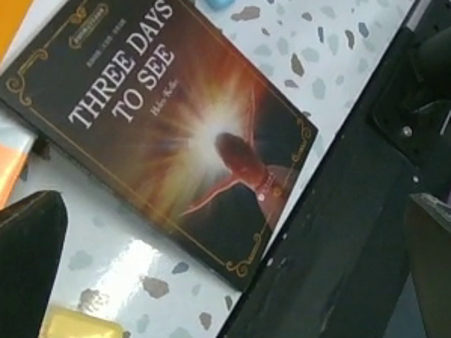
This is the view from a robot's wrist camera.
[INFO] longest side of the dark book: 0.205 m
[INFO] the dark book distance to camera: 0.374 m
